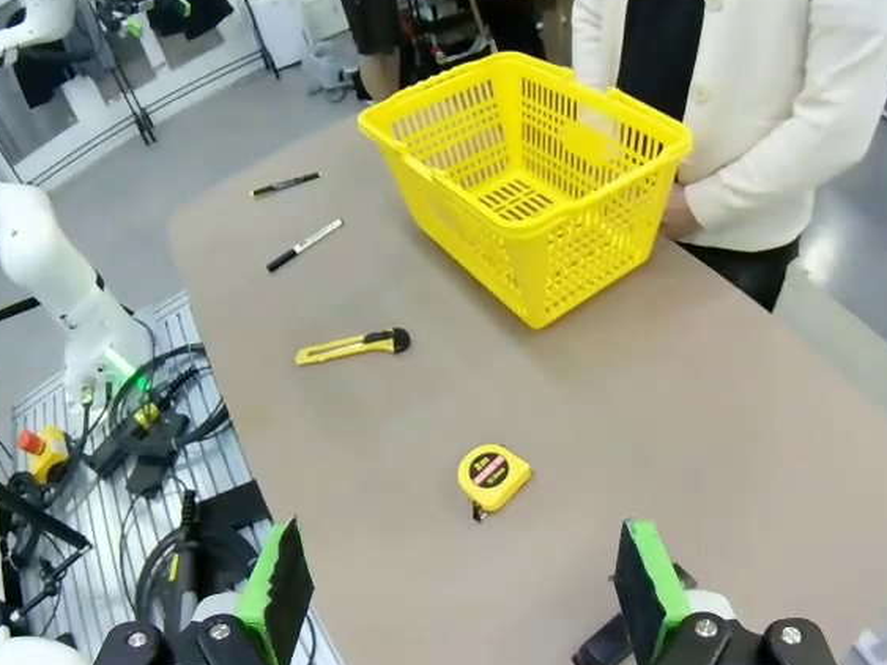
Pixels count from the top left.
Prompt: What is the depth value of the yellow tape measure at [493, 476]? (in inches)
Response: approx. 20.9 in

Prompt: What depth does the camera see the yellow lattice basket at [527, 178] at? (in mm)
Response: approx. 830 mm

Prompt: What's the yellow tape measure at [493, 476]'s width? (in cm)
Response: approx. 6.4 cm

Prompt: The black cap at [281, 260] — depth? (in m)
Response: approx. 0.826 m

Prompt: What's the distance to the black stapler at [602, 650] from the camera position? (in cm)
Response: approx. 41.7 cm

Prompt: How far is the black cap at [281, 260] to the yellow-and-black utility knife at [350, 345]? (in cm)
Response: approx. 23.5 cm

